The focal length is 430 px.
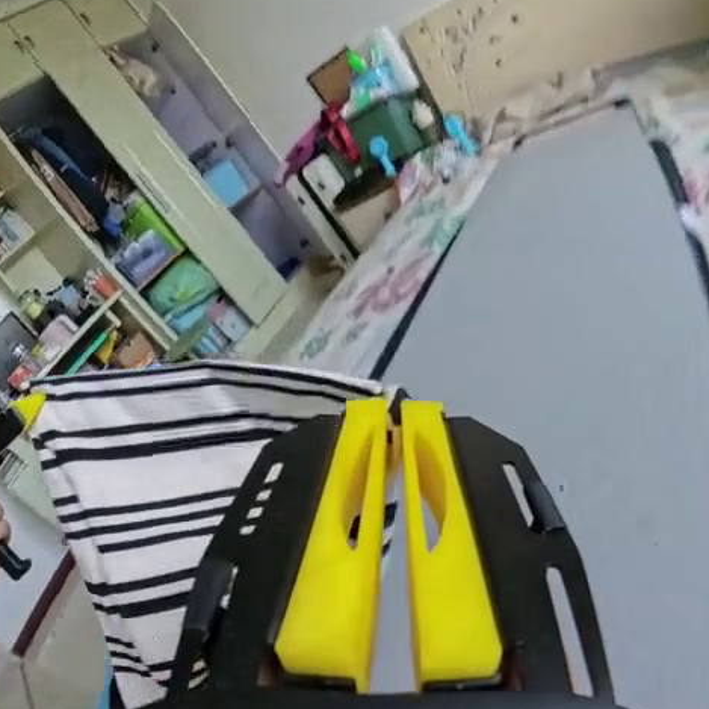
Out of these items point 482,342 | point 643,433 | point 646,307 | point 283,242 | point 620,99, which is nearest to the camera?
point 643,433

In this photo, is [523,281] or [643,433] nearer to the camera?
[643,433]

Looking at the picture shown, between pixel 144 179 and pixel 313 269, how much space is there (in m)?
1.634

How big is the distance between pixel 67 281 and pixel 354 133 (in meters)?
2.465

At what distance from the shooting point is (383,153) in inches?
99.84

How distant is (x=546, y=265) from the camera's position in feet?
2.416

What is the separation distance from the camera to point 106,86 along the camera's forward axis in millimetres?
2746

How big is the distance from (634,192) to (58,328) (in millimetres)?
3216

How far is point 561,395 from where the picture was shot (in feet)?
1.586

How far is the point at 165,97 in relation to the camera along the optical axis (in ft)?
10.643

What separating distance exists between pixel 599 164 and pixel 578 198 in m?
0.218

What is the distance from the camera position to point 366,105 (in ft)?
7.822

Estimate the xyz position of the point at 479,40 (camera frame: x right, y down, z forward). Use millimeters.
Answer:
(668, -1854, 2085)

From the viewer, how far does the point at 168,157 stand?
10.221ft

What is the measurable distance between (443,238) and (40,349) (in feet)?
9.103

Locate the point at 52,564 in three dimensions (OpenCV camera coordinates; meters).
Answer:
(-2.550, 1.603, 2.762)

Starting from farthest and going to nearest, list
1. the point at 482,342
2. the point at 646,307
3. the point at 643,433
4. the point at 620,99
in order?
1. the point at 620,99
2. the point at 482,342
3. the point at 646,307
4. the point at 643,433

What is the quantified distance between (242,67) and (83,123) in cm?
126.5

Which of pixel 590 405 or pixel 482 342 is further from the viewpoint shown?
pixel 482 342

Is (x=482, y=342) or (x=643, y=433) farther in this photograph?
(x=482, y=342)

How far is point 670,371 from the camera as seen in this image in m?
0.405

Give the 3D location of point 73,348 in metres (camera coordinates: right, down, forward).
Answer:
(-2.014, -0.101, 2.735)

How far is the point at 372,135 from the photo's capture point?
99.36 inches
